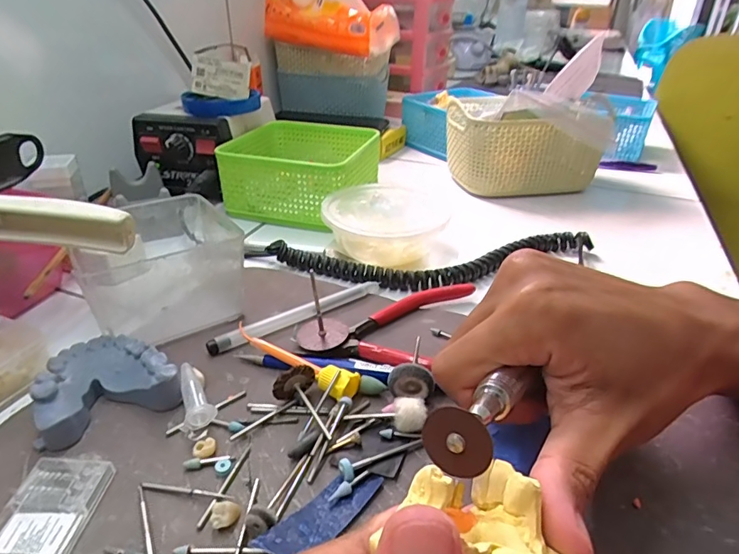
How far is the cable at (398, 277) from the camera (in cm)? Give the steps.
Edges: (244, 257), (592, 249)
Real size: about 27.4 cm
Apparent size = sqrt((592 - 244)^2 + (257 - 249)^2) = 348 px
Focal length: about 480 px
Distance = focal length * real size / apparent size = 480 * 27.4 / 348 = 37.8 cm
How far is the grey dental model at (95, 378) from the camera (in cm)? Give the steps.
Edges: (33, 423), (178, 368)
Real size: about 8.2 cm
Apparent size = sqrt((178 - 33)^2 + (423 - 368)^2) = 155 px
Distance = focal length * real size / apparent size = 480 * 8.2 / 155 = 25.4 cm
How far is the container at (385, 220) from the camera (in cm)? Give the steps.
Edges: (321, 203), (445, 227)
Real size: about 10.4 cm
Apparent size = sqrt((445 - 321)^2 + (227 - 203)^2) = 126 px
Distance = focal length * real size / apparent size = 480 * 10.4 / 126 = 39.6 cm
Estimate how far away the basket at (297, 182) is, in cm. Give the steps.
Edges: (217, 166), (377, 181)
Real size: about 16.3 cm
Apparent size = sqrt((377 - 217)^2 + (181 - 166)^2) = 161 px
Distance = focal length * real size / apparent size = 480 * 16.3 / 161 = 48.6 cm
